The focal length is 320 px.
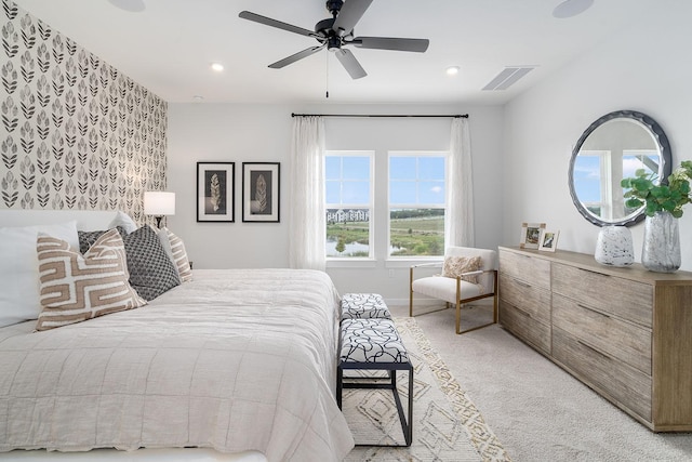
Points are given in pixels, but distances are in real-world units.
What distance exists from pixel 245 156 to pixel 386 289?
2.66 metres

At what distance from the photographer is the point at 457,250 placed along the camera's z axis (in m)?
4.10

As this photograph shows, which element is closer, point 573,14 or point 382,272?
point 573,14

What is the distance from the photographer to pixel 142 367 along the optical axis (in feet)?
3.74

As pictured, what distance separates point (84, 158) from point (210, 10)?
1844 mm

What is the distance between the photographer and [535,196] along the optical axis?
3795 mm

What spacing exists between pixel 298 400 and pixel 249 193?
144 inches

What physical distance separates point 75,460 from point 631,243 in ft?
10.7

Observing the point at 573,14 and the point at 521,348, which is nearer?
the point at 573,14

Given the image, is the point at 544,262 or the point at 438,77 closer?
the point at 544,262

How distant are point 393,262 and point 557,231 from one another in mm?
1984

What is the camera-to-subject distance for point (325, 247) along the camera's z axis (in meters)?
4.48

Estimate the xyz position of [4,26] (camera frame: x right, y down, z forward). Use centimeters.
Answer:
(-243, -145, 229)

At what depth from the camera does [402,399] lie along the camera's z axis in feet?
7.14

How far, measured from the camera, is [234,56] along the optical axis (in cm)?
311

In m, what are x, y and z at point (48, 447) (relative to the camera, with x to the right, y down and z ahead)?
(-1.02, 0.74, 1.10)

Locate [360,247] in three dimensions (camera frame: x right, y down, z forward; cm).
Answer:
(21, 23, 458)

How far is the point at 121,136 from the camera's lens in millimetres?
3510

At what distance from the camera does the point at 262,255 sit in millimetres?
4461

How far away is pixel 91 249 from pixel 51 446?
93cm

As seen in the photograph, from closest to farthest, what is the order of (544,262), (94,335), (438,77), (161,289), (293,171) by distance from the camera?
(94,335)
(161,289)
(544,262)
(438,77)
(293,171)

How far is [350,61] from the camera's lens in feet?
7.97

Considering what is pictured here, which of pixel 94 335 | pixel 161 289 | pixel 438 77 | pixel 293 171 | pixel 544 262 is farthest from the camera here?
pixel 293 171
